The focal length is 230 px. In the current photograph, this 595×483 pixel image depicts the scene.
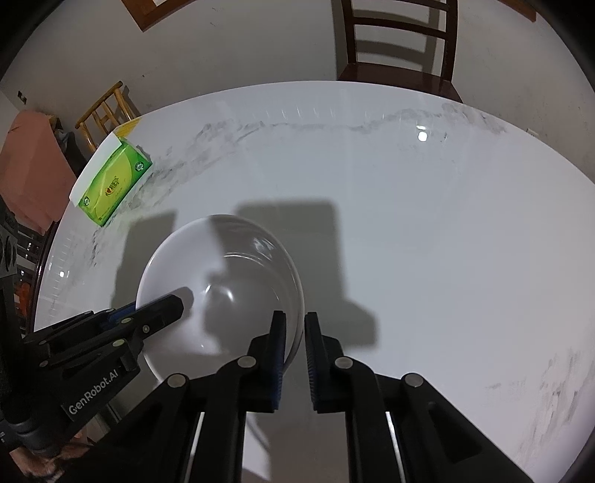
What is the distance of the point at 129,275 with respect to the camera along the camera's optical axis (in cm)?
22.1

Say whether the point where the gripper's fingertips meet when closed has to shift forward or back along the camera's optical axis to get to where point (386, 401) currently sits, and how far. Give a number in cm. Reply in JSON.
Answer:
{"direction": "back", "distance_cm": 6.7}

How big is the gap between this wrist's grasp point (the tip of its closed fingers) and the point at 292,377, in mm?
56

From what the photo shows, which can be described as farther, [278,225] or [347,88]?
[347,88]

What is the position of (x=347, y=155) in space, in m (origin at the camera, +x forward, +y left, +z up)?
(0.206, -0.053, 0.100)

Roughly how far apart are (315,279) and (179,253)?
0.101m

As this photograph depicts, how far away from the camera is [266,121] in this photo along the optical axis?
0.252m

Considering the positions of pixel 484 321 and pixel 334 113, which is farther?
pixel 334 113

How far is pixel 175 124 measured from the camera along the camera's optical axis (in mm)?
317

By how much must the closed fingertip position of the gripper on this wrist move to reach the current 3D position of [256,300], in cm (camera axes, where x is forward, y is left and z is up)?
(3.6, 2.9, 0.4)

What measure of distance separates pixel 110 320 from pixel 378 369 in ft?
0.611

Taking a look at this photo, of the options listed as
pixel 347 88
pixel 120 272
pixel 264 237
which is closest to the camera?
pixel 264 237

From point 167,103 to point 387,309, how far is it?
1378 millimetres

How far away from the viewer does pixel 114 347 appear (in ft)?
0.240

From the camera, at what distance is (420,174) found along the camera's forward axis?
182 mm

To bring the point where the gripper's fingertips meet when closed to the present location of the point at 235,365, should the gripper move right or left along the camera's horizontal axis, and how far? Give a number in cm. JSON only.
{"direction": "left", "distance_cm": 2.2}

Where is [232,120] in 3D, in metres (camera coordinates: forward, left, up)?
(0.271, 0.086, 0.191)

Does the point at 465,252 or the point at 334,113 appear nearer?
the point at 465,252

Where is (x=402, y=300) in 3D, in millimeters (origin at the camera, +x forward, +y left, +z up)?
(151, -80, -32)

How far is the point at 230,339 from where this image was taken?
0.160 m

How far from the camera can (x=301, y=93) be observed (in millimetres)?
263

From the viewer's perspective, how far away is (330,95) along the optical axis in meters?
0.248

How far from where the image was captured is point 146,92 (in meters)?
0.804

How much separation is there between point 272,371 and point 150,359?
0.304 ft

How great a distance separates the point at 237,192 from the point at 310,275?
0.114 m

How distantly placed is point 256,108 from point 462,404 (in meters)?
0.402

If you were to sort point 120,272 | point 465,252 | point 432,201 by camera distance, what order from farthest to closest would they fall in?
point 120,272 → point 432,201 → point 465,252
